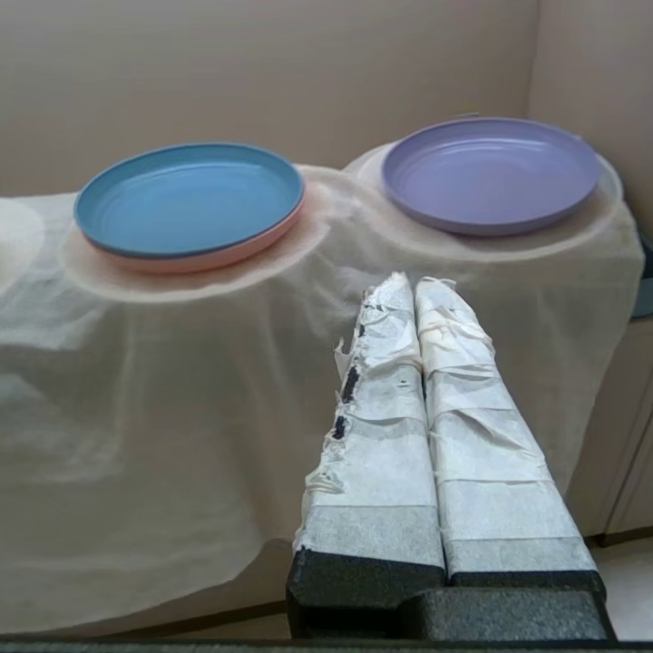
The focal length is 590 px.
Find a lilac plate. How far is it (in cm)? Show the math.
Location: (485, 175)
Opposite edges: (383, 176), (599, 176)
Span in pixels = 599 - 383 = 216 px
True span ≈ 19.2 cm
Distance = focal length * true span / span in pixels = 590 * 19.2 / 216 = 52.4 cm
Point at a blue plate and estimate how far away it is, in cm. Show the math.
Location: (191, 198)
Opposite edges: (78, 223), (299, 176)
Span in pixels = sqrt((299 - 78)^2 + (223 - 176)^2) = 226 px
True span ≈ 19.3 cm
Distance = focal length * true span / span in pixels = 590 * 19.3 / 226 = 50.4 cm
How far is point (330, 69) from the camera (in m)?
0.670
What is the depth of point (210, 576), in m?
0.486
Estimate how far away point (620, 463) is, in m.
0.644
